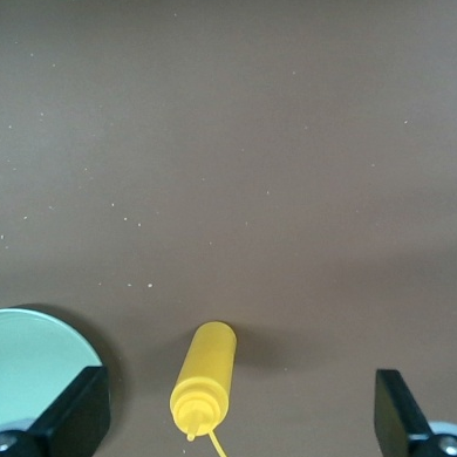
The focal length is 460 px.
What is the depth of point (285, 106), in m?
0.469
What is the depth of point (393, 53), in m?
0.461
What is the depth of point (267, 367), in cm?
50.8
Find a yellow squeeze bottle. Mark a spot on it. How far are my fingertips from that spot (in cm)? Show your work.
Where the fingertips would meet: at (246, 379), depth ≈ 16.4 cm
Yellow squeeze bottle: at (198, 402), depth ≈ 35.9 cm
Forward = object depth - fingertip depth = 35.9 - 16.4 = 19.5 cm
Right of the fingertips ≈ -5.1 cm
Down from the fingertips ≈ 9.0 cm
Total distance = sqrt(forward^2 + right^2 + down^2) = sqrt(19.5^2 + (-5.1)^2 + 9.0^2) = 22.1 cm
